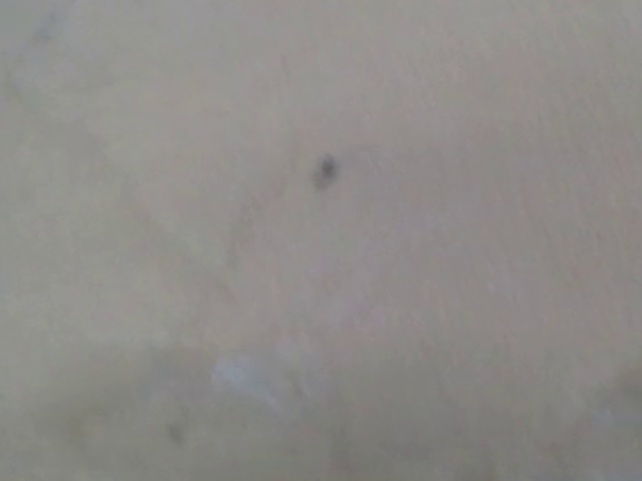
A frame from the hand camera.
Input: If I'm looking through this camera, how far away is point (x=271, y=259)?
(1) 28 cm
(2) 19 cm
(3) 9 cm
(4) 13 cm
Output: (2)
Input: Compared to point (x=298, y=384), how much farther from the lens is point (x=286, y=1)?
(1) 13 cm
(2) 8 cm
(3) 23 cm
Output: (2)
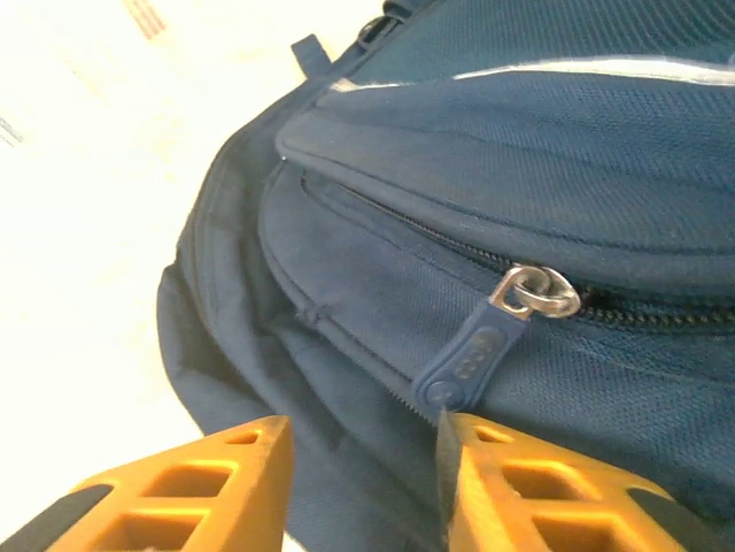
Input: If I'm looking through this camera, how far away is point (x=275, y=31)?
(1) 19 cm
(2) 29 cm
(3) 70 cm
(4) 46 cm
Output: (4)
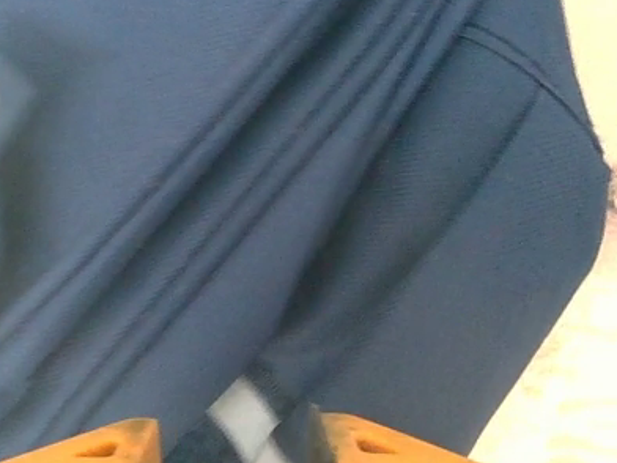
Input: If I'm looking through this camera, how far away is point (x=441, y=95)?
(1) 6 cm
(2) 12 cm
(3) 24 cm
Output: (2)
